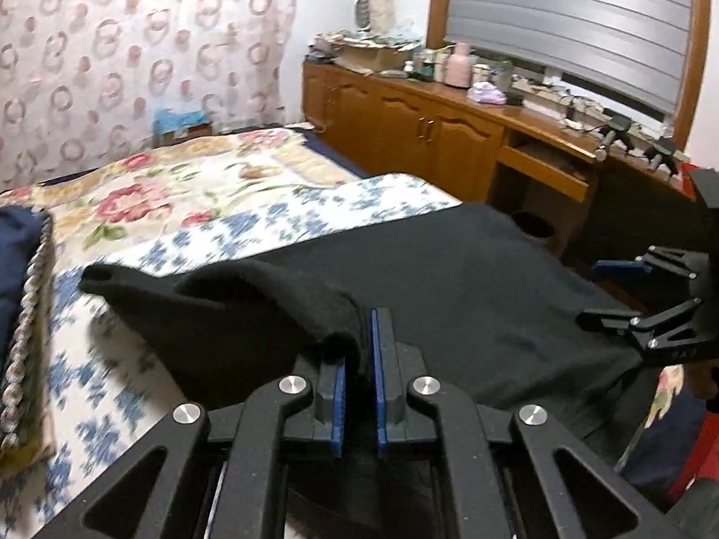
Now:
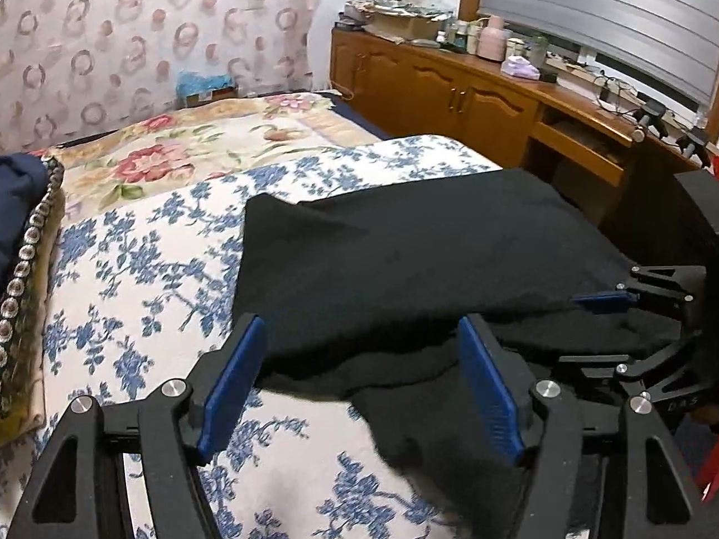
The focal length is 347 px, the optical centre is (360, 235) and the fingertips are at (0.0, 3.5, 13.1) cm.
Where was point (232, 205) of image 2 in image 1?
[210, 252]
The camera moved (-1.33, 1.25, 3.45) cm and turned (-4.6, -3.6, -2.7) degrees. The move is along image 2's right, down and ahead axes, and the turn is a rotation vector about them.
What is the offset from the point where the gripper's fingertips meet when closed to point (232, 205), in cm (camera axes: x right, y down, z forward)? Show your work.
Same point in image 1: (210, 252)
Lens distortion: too large to triangulate
Estimated depth ≈ 31.4 cm
Right of the camera ≈ -12.3 cm
Down from the camera ≈ -2.9 cm
From the fingertips = (right, down, depth) − fingertips = (-12.3, -2.9, 31.4) − (0.0, 3.5, 13.1) = (-12.3, -6.4, 18.3) cm
Between the fingers? no
